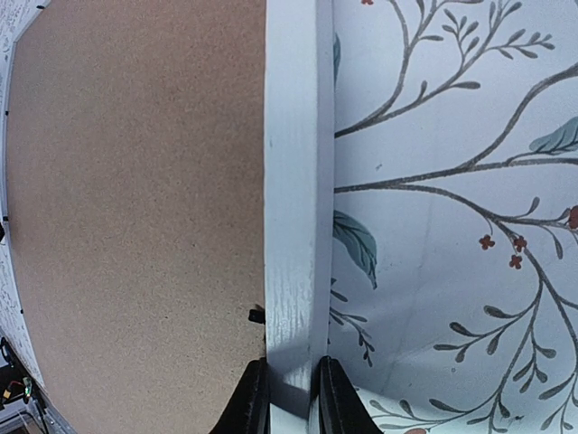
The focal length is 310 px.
Compared with the surface at (507, 209), is the surface at (127, 309) farther from the camera? yes
Quick one: depth of the surface at (153, 162) (metres)? 0.114 metres
What's the camera depth reading for the surface at (260, 338) (metres)? 0.101 metres
From where this photo was taken, how far away is the surface at (232, 62) (metres)? 0.094 metres
Can you tell how far the surface at (275, 193) is from the camera (metres)? 0.080 metres
Could you estimate how far the surface at (385, 202) is from the camera (metres)? 0.083 metres
In three-dimensional space, how far apart are the surface at (153, 162) and the surface at (127, 309) (metres)? 0.075 metres
